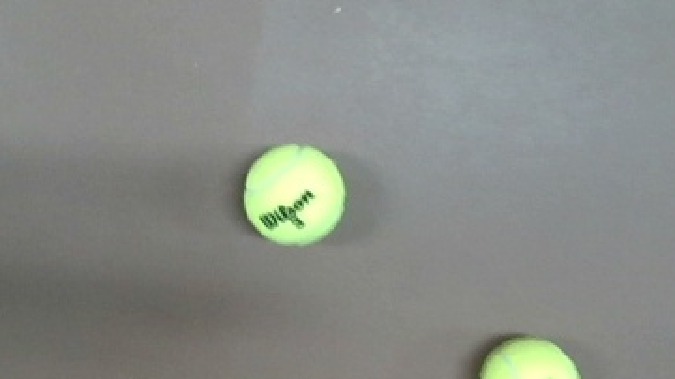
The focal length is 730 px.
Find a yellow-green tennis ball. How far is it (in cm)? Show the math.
Location: (293, 182)
Endpoints: (244, 195), (344, 195)
Size in pixels = 344 - 244 = 100 px
Physical size ≈ 6.8 cm
Distance from the camera = focal length × physical size / size in pixels = 730 × 6.8 / 100 = 49.6 cm
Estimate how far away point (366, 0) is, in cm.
50.9
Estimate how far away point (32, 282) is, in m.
0.551
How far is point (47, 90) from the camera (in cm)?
52.3
